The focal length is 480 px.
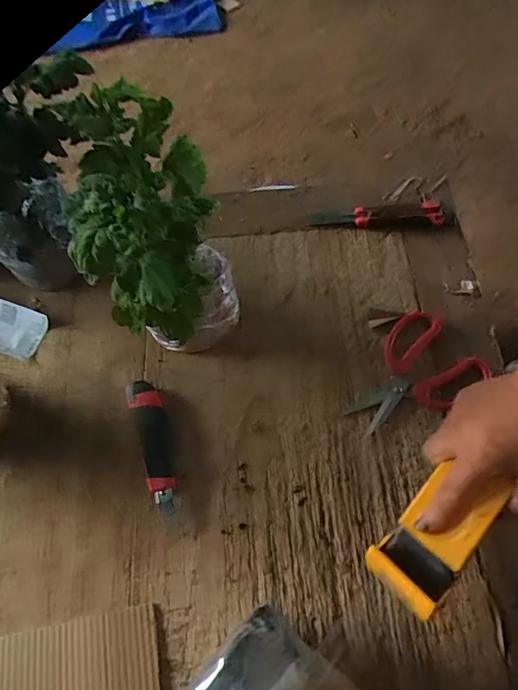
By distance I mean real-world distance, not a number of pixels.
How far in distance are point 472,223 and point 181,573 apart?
4.915 ft

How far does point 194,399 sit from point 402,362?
0.878ft

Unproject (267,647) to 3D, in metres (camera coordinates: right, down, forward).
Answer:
(0.007, 0.254, 0.407)

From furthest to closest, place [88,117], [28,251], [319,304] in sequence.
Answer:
[319,304] > [28,251] > [88,117]

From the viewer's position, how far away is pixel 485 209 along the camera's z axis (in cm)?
163.8

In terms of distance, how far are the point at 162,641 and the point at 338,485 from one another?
246 millimetres

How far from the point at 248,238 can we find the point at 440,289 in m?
0.28

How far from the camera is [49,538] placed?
53.6cm

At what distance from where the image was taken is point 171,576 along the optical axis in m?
0.52

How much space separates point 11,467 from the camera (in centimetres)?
56.9

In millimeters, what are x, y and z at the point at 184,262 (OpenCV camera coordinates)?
(-67, -75, 440)

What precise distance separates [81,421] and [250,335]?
23.7cm

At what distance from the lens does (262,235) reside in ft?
2.34

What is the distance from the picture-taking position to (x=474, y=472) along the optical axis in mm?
369

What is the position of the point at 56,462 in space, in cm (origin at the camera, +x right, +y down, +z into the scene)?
(-23.8, 13.8, 56.9)

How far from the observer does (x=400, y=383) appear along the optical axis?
1.986 feet

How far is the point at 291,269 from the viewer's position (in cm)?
69.2

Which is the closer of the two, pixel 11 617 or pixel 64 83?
pixel 64 83

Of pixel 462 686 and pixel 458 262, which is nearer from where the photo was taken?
pixel 462 686

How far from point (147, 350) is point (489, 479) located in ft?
1.38

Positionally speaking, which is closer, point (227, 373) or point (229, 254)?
point (227, 373)

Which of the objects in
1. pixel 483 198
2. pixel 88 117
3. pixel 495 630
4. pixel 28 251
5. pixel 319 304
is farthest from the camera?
pixel 483 198

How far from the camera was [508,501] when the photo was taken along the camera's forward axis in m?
0.38
